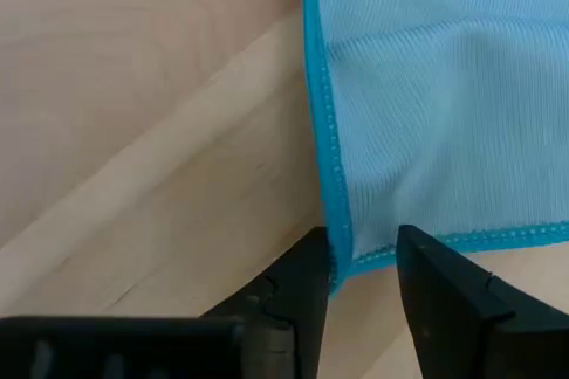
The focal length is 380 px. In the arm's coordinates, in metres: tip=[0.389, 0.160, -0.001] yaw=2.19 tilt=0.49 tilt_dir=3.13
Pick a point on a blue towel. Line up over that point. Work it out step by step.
Blue towel: pixel (500, 68)
Going straight down, the gripper lands at: (357, 238)
Gap right in the image ≈ 0.043 m
Gap up in the image ≈ 0.050 m
Image right, in the arm's axes = (cos(yaw), sin(yaw)) = (cos(2.19), sin(2.19)) = (-0.580, 0.814)
Image up, in the arm's axes = (-sin(yaw), cos(yaw)) = (-0.814, -0.580)
Move = gap right × image right + gap up × image up = 0.043 × (-0.580, 0.814) + 0.050 × (-0.814, -0.580) = (-0.066, 0.006) m
Goal = tip + move = (0.389, 0.160) + (-0.066, 0.006) = (0.323, 0.166) m
Distance to move = √((-0.066)² + 0.006²) = 0.066 m
Lined up before moving (within 0.02 m)? 0.066 ≥ 0.02, so no
